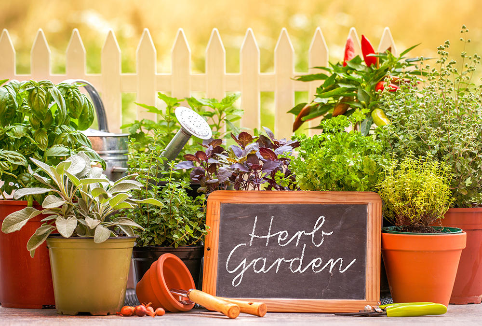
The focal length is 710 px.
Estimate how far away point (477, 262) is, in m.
1.26
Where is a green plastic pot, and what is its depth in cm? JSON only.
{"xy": [89, 273], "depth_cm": 113.1}
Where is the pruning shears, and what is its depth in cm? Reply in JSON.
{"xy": [400, 310], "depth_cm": 115.1}
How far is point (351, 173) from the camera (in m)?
1.24
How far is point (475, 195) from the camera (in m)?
1.26
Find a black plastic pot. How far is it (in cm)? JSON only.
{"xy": [155, 252], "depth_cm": 125.5}
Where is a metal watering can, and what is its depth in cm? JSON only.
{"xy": [121, 144], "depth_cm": 154.6}
